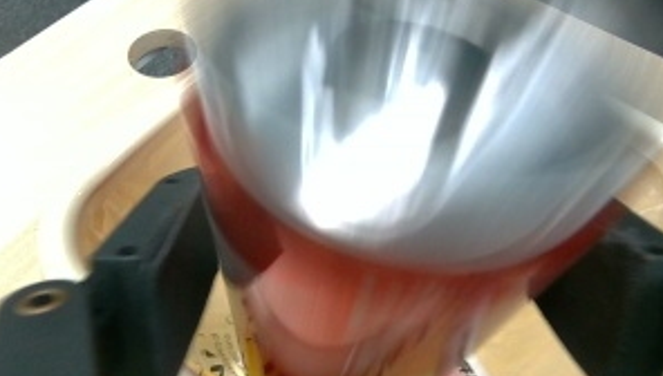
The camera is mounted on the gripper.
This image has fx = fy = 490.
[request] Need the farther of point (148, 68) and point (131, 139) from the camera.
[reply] point (148, 68)
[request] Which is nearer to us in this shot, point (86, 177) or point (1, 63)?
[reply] point (86, 177)
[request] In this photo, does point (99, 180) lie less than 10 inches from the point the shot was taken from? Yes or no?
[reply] Yes.
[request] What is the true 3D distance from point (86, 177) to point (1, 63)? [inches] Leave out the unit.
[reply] 11.1
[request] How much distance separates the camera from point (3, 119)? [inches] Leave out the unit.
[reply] 12.4
